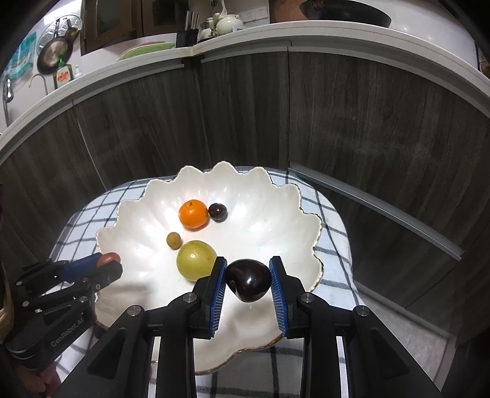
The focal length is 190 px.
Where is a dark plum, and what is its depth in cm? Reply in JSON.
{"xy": [249, 280], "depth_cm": 10.2}
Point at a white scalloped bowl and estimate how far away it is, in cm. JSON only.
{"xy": [260, 214], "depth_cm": 27.1}
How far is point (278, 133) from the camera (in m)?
0.49
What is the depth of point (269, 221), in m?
0.26
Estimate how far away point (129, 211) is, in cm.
25.2
